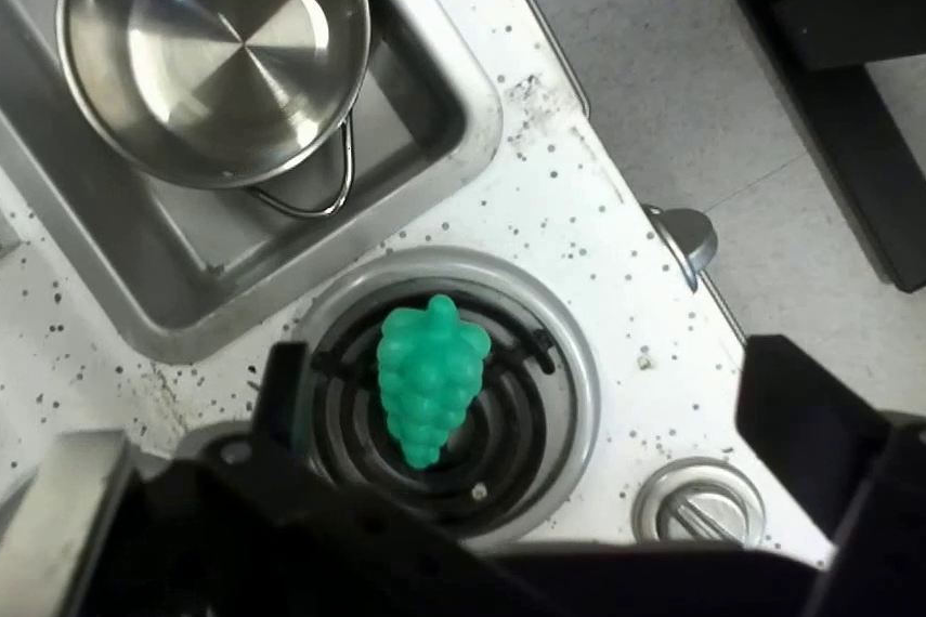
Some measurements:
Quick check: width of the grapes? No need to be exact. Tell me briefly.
4 centimeters wide.
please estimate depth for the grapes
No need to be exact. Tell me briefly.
27 centimeters.
